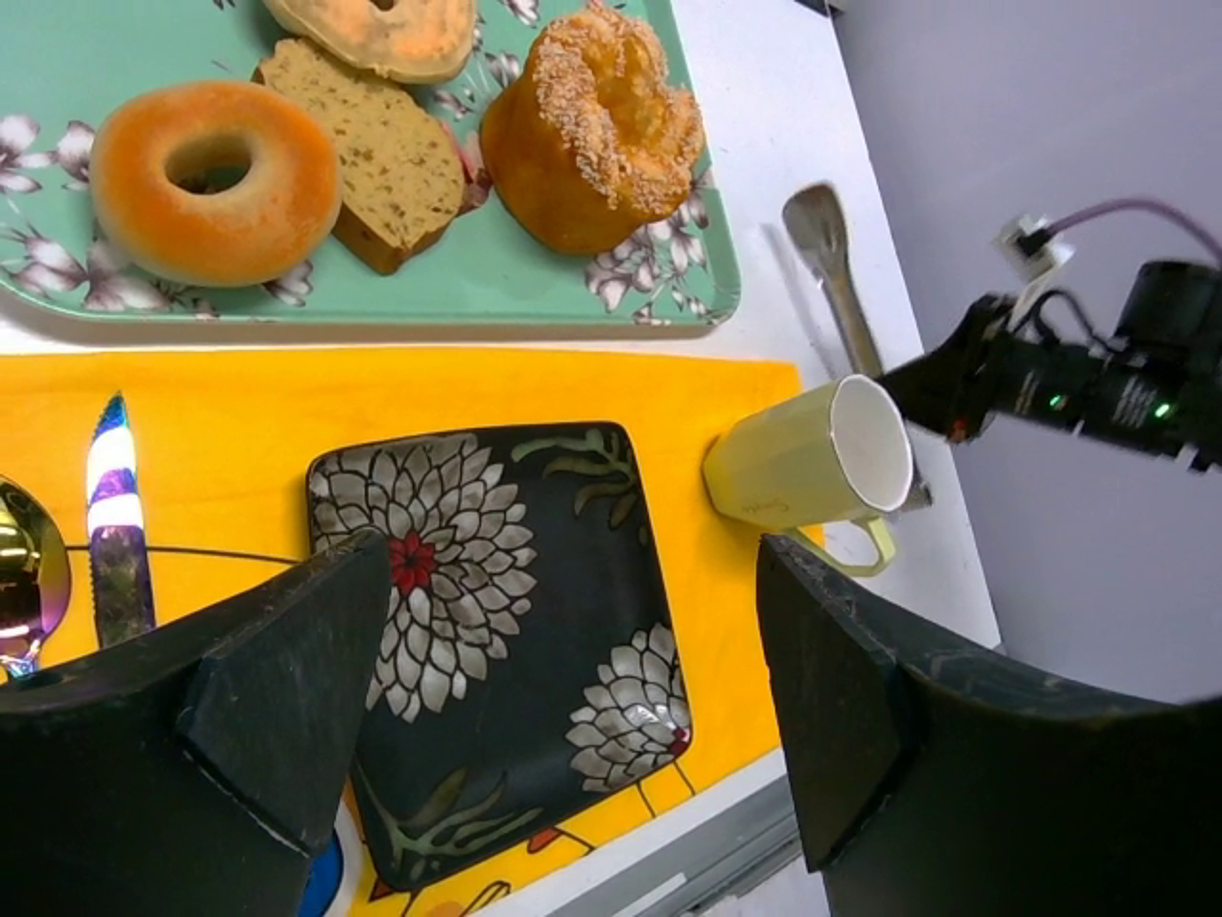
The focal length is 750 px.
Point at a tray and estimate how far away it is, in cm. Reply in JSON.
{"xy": [527, 660], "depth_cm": 38.4}
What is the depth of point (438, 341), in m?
0.401
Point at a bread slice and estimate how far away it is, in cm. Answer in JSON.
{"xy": [401, 167], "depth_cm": 38.0}
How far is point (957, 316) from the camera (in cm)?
77.9
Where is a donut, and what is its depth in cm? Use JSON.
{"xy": [193, 234], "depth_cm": 29.4}
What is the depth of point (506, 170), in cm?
42.8
